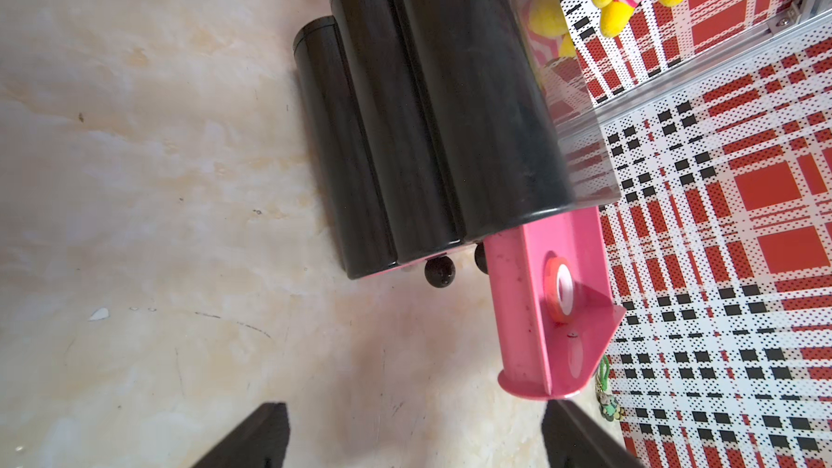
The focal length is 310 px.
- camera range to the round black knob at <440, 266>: 30.3 centimeters
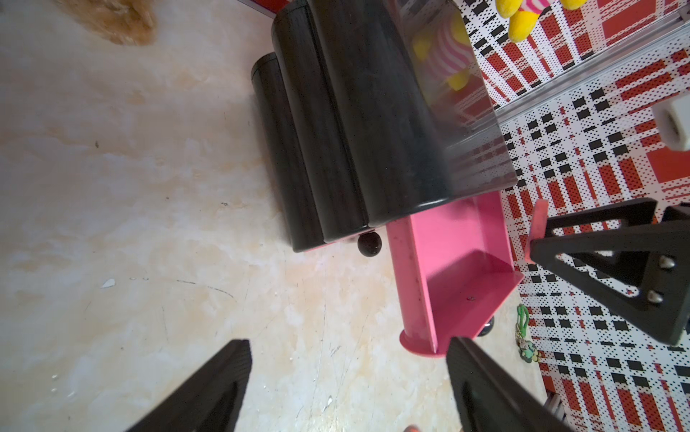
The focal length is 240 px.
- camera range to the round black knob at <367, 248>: 29.6 centimeters
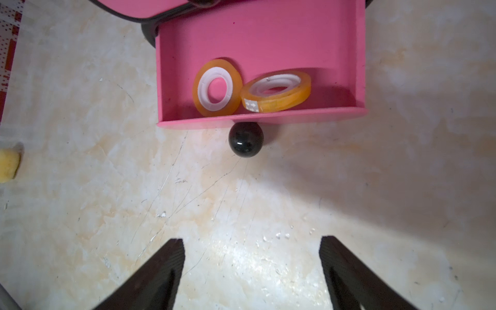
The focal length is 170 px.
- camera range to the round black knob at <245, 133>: 14.0 centimeters
